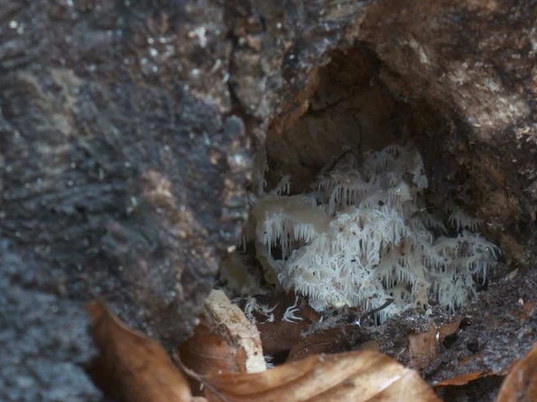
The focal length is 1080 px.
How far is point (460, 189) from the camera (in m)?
0.357
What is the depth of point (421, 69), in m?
0.316
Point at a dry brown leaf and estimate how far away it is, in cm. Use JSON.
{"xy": [331, 400], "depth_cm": 27.1}
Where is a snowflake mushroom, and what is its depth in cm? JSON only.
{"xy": [368, 240], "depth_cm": 35.9}
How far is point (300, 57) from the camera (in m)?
0.284
